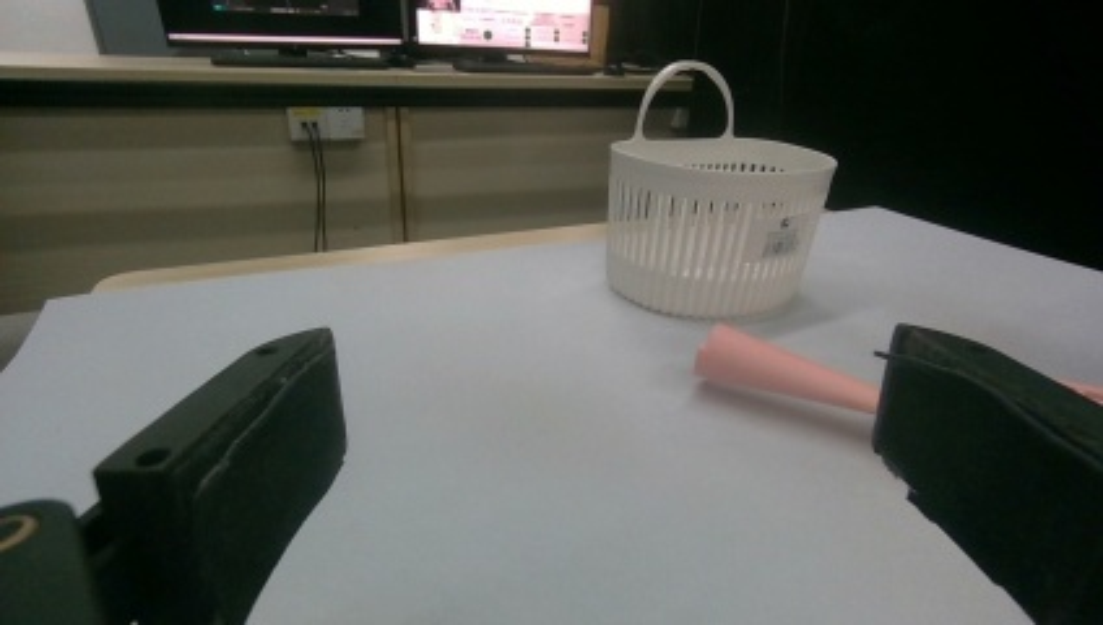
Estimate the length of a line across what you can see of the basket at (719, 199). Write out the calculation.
Real size ≈ 13.8 cm
Edge pixels: (611, 165), (812, 229)
Size in the image = √((812 − 611)² + (229 − 165)²) = 211 px
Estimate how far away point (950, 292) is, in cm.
44.7
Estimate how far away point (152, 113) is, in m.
1.175
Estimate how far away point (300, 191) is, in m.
1.363
